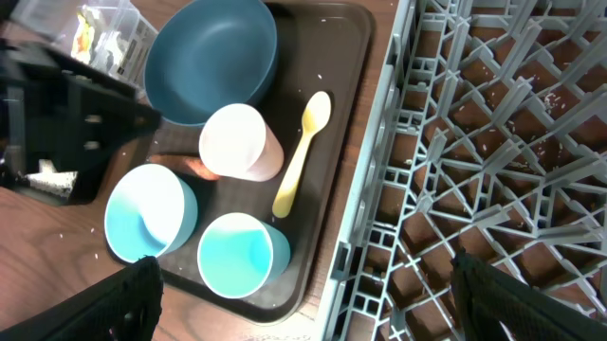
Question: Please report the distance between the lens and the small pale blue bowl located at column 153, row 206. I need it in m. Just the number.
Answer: 0.421

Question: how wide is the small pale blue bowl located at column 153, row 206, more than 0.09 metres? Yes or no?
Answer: yes

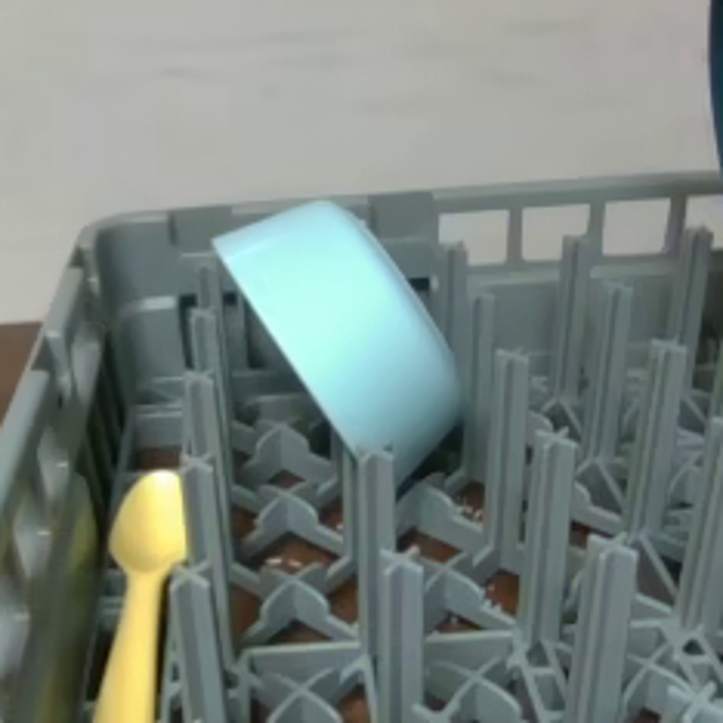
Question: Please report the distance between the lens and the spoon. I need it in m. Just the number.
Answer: 0.367

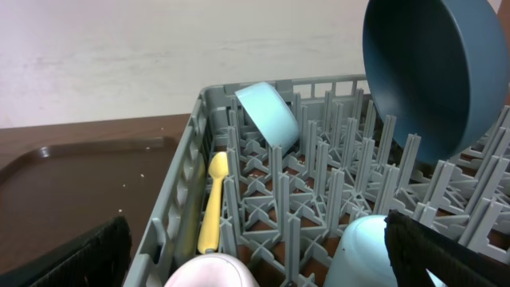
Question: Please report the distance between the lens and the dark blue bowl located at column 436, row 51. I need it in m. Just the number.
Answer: 0.301

